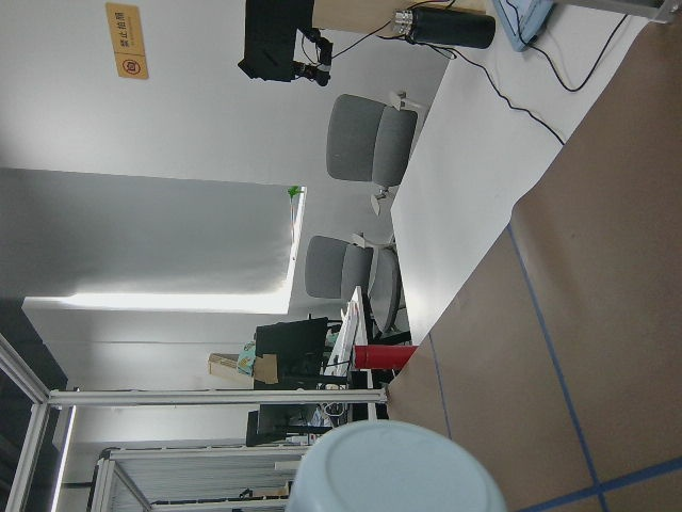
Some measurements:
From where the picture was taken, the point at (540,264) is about 70.9 cm away.
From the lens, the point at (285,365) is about 224.3 cm away.
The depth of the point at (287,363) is 224.4 cm.
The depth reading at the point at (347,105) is 241.4 cm.
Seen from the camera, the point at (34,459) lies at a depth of 118.4 cm.
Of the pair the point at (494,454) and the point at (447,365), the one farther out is the point at (447,365).
